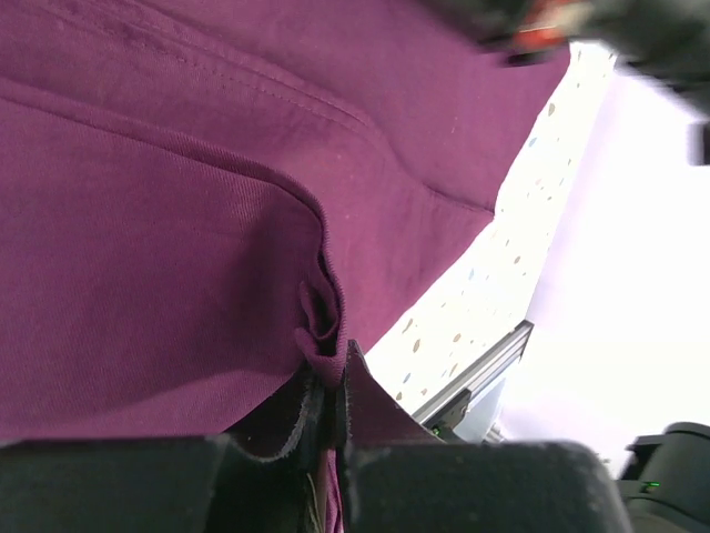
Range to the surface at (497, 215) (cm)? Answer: 47.3 cm
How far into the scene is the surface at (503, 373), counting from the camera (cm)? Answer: 79.2 cm
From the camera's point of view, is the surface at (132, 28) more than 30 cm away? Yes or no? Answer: no
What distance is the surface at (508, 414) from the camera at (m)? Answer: 0.897 m
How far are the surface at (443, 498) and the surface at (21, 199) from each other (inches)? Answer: 6.2 in
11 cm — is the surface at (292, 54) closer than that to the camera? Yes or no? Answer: no
